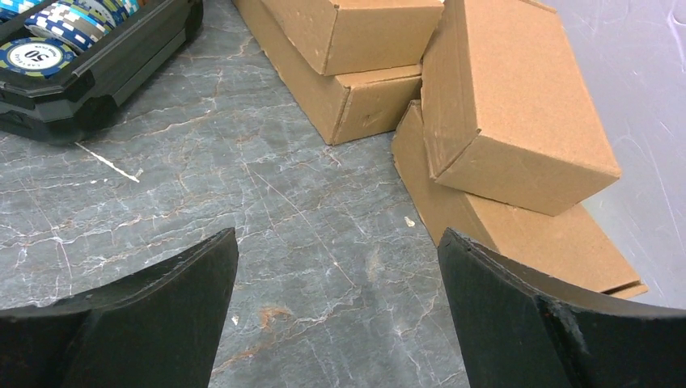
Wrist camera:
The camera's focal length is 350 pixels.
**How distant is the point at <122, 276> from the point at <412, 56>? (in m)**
Roughly 0.255 m

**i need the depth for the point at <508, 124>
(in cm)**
Roughly 19.6 cm

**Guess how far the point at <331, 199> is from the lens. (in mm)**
Roughly 270 mm

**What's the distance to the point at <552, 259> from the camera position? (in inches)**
Roughly 8.4 in

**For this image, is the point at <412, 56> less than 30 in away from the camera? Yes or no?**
Yes

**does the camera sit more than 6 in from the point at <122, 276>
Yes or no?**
Yes

